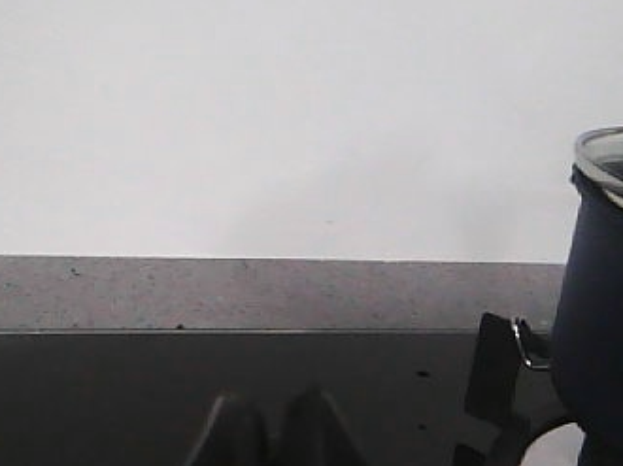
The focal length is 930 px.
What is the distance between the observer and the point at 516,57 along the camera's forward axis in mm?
556

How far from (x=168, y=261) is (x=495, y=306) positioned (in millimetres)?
192

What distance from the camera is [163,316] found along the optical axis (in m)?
0.488

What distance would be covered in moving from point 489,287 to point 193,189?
188mm

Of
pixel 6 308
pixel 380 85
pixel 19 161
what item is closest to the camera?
pixel 6 308

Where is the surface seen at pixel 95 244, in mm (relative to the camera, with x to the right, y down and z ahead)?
(-126, 7, 540)

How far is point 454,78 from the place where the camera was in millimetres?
551

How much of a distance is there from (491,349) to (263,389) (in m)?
0.108

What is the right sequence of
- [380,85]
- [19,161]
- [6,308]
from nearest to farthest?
[6,308] → [19,161] → [380,85]

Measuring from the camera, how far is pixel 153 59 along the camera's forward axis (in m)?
0.504

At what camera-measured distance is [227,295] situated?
0.519 m

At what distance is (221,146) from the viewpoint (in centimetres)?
53.4

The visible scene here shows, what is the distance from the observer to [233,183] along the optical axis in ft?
1.789

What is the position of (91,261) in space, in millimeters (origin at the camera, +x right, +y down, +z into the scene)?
(-128, 16, 536)

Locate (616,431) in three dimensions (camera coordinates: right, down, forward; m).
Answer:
(0.097, 0.063, 0.307)

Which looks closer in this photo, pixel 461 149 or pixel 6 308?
pixel 6 308

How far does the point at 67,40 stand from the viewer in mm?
489

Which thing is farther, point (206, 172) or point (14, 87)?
point (206, 172)

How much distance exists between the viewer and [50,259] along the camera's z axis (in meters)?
0.532

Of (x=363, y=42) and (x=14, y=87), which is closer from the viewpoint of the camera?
(x=14, y=87)

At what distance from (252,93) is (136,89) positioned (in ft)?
0.213

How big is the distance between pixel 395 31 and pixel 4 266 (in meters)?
0.258

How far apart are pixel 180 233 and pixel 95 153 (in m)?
0.070
